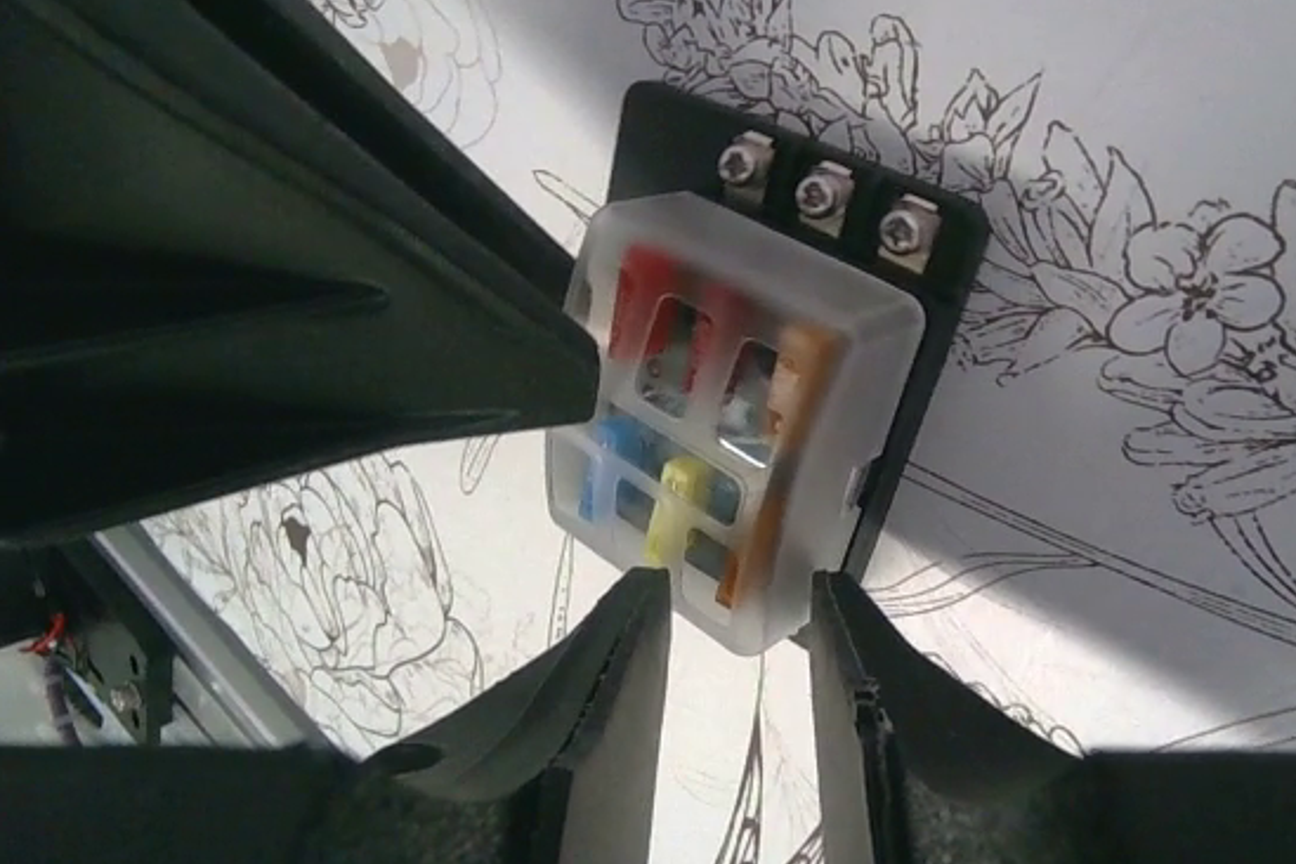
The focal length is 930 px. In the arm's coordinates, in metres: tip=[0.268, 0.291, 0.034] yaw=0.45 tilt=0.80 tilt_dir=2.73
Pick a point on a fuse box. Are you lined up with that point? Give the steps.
Fuse box: at (756, 355)
Where the gripper would land if lowered vertically: (715, 589)
Error right in the image ≈ 0.008 m
Error up in the image ≈ 0.038 m
Image right, in the arm's axes = (cos(yaw), sin(yaw)) = (cos(0.45), sin(0.45)) = (0.900, 0.435)
Image up, in the arm's axes = (-sin(yaw), cos(yaw)) = (-0.435, 0.900)
Move = error right · image right + error up · image up = 0.008 · (0.900, 0.435) + 0.038 · (-0.435, 0.900) = (-0.009, 0.038) m
Goal = tip + move = (0.268, 0.291) + (-0.009, 0.038) = (0.259, 0.329) m
Length of the move = √((-0.009)² + 0.038²) = 0.039 m
Lined up (within 0.02 m)? 0.039 ≥ 0.02, so no
